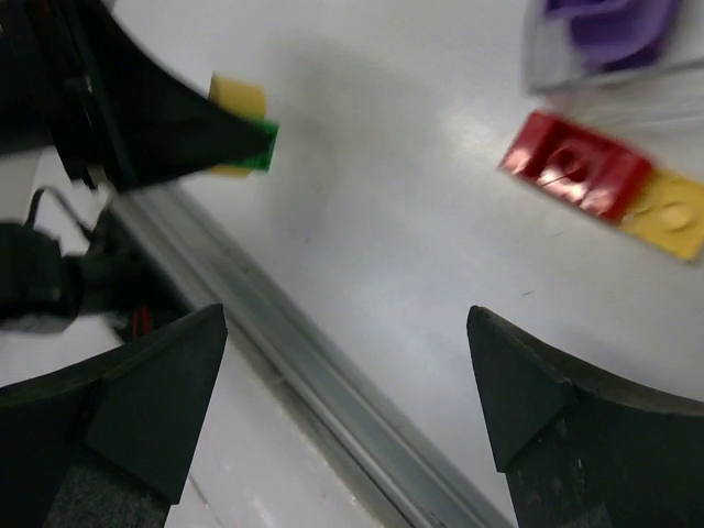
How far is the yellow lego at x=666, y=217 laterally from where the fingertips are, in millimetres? 143mm right
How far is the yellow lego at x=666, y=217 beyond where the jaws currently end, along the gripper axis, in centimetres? 6.0cm
